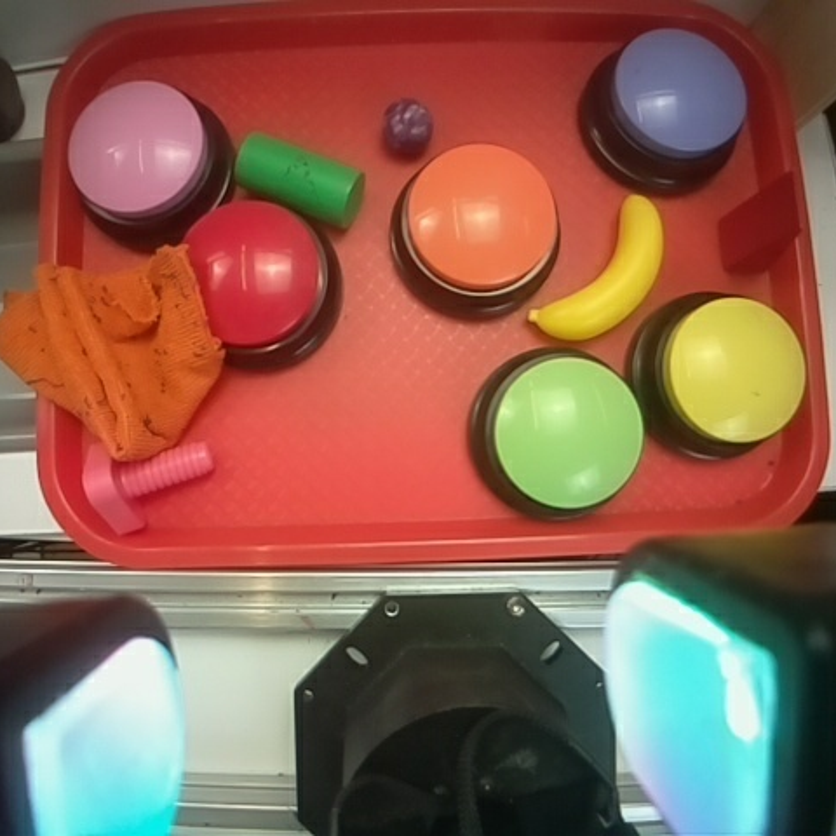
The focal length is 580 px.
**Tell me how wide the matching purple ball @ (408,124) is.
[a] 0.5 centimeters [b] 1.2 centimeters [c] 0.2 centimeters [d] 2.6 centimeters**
d

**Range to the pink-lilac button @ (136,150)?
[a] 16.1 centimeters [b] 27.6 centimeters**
b

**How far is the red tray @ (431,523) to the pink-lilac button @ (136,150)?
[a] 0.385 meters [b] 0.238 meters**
b

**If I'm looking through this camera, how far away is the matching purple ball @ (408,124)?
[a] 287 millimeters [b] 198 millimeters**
a

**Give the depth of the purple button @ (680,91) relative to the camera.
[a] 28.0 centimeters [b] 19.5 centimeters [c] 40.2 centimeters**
a

